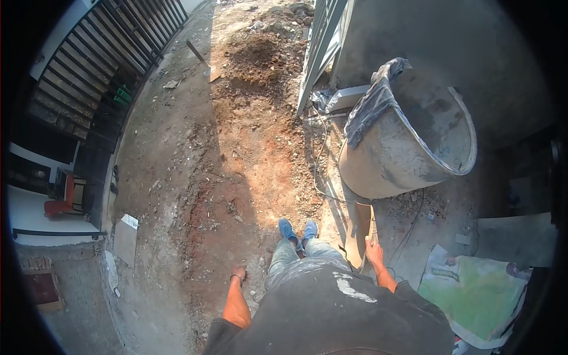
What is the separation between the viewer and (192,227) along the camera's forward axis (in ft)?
4.701

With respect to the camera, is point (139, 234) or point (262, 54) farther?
point (262, 54)

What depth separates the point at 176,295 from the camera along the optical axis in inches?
49.57

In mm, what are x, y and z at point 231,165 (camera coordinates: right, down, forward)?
(-501, -150, 1584)

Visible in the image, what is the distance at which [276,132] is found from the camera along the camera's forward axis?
1.608 meters

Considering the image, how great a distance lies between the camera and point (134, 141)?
1444 mm

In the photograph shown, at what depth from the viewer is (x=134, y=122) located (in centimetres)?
146.9

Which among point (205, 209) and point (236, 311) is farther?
point (205, 209)

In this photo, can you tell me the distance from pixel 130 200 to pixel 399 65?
7.848ft

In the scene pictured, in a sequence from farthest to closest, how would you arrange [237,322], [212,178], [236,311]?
[212,178], [236,311], [237,322]

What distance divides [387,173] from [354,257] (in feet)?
1.910

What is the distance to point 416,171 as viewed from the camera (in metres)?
0.595

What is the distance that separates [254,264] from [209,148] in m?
1.121

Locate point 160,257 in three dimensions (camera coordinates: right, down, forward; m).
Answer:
(-1.183, 0.708, 1.293)

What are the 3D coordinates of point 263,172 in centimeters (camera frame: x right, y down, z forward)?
(-19.7, -8.8, 155.1)

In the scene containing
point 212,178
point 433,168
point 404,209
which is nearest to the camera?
point 433,168

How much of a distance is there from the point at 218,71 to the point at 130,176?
149.4 centimetres

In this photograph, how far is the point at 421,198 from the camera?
1281 mm

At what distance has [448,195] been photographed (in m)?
1.234

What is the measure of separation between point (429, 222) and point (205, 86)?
101.81 inches

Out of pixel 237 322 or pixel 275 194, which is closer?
pixel 237 322

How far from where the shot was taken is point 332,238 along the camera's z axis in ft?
4.355

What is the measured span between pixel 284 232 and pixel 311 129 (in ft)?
2.963
